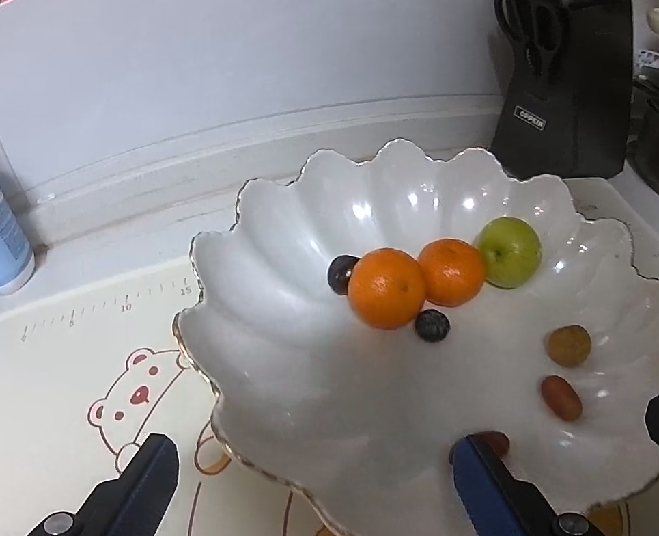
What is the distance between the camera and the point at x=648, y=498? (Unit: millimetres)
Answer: Approximately 166 millimetres
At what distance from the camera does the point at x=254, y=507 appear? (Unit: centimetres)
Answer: Approximately 18.4 centimetres
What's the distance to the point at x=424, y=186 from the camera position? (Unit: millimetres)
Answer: Approximately 309 millimetres
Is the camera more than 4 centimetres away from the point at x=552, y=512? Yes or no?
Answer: Yes
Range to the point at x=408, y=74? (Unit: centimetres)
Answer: Approximately 40.1 centimetres
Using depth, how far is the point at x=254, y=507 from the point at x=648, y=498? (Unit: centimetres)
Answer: Approximately 23.2 centimetres
